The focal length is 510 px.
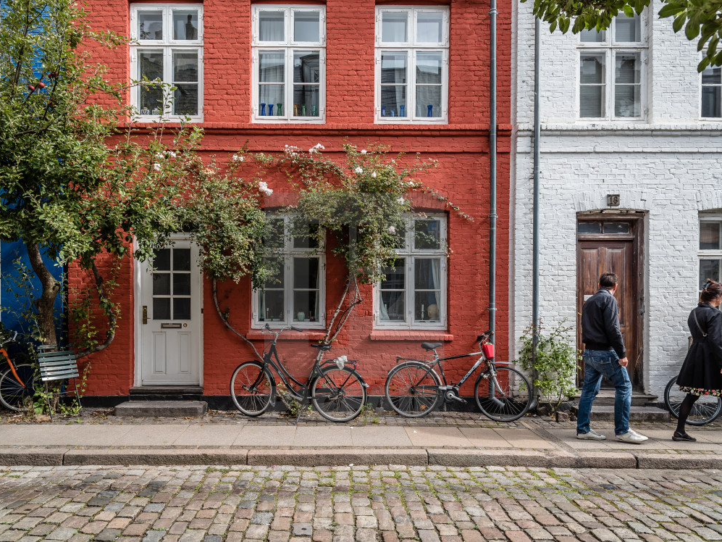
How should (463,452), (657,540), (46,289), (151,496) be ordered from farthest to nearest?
(46,289), (463,452), (151,496), (657,540)

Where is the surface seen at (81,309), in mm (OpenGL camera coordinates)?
(-4051, -550, -7345)

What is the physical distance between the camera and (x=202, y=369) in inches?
305

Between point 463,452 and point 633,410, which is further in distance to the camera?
point 633,410

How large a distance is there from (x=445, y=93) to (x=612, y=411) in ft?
17.4

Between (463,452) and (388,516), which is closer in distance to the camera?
(388,516)

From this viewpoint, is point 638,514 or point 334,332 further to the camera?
point 334,332

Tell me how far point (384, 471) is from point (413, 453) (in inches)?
17.3

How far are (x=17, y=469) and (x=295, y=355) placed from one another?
3402 millimetres

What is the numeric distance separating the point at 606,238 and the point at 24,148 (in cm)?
804

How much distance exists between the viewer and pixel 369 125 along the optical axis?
305 inches

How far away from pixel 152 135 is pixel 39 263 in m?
2.38

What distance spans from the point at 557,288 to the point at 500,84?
3221 millimetres

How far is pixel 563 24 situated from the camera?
4.69 meters

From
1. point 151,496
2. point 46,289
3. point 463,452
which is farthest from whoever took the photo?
point 46,289

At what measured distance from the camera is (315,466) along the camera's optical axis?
5.46 m

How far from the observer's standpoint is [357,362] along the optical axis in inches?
289

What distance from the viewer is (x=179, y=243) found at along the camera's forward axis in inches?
309

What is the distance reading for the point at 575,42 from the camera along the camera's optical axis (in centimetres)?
781

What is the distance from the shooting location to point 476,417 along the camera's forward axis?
7298 mm

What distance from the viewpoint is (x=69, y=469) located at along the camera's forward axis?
5.26 meters

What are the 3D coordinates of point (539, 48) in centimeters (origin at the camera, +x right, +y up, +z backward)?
(267, 334, -770)

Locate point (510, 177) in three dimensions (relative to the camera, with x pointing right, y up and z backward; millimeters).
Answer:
(2281, 1425, -7841)
